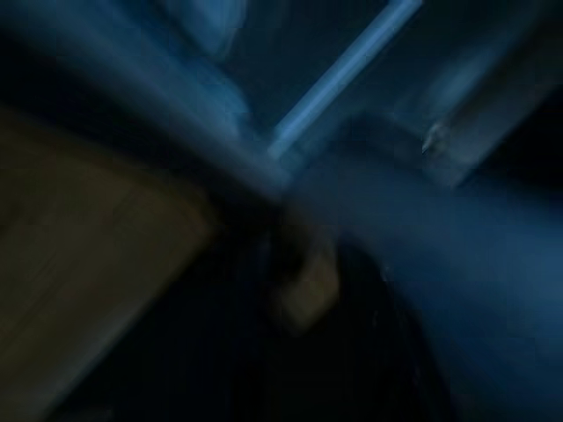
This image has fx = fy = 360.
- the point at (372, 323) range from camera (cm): 7.5
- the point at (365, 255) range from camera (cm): 9.1
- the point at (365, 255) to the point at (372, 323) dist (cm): 2.0
